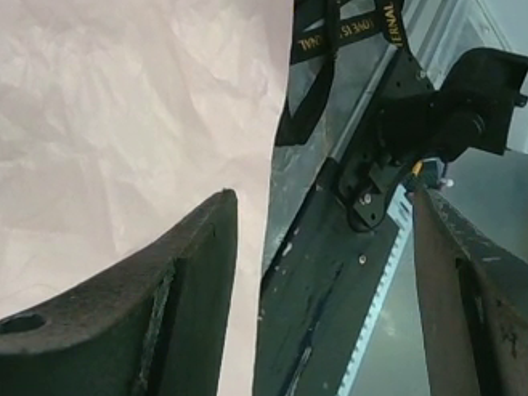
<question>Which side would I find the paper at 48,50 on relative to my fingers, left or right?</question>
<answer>Left</answer>
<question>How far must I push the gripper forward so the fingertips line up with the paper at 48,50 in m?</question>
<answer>0.192 m</answer>
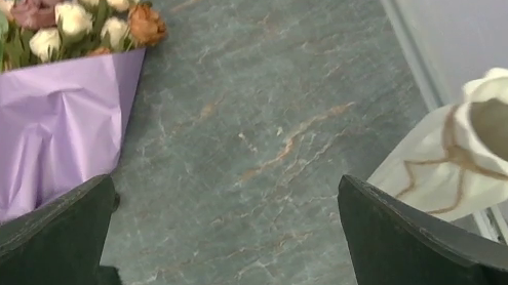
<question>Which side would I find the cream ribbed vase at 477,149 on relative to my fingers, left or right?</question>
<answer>Right</answer>
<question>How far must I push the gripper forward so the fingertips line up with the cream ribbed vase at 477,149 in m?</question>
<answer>0.060 m</answer>
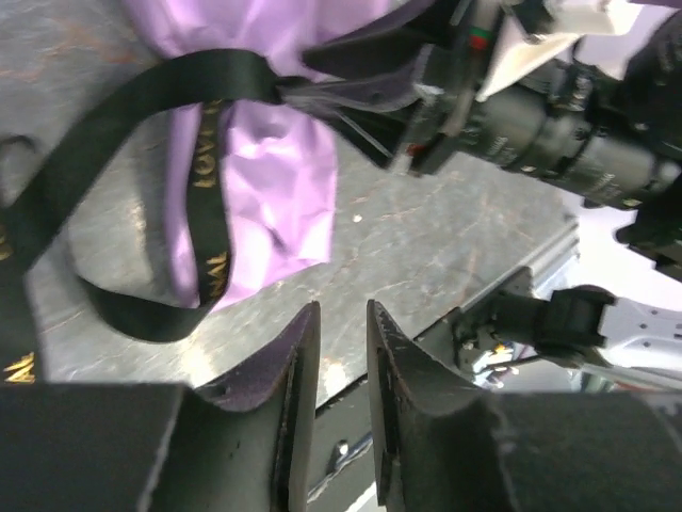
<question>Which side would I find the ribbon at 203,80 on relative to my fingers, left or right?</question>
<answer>Left</answer>
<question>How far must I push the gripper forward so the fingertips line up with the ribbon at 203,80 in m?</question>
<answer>0.131 m</answer>
